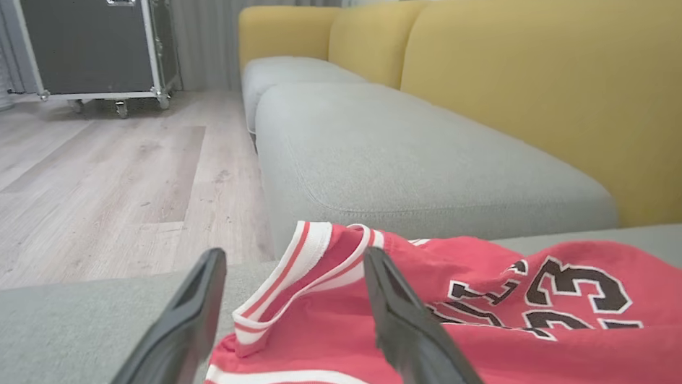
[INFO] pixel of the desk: No desk in view.
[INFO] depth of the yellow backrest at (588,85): 76.5 cm.
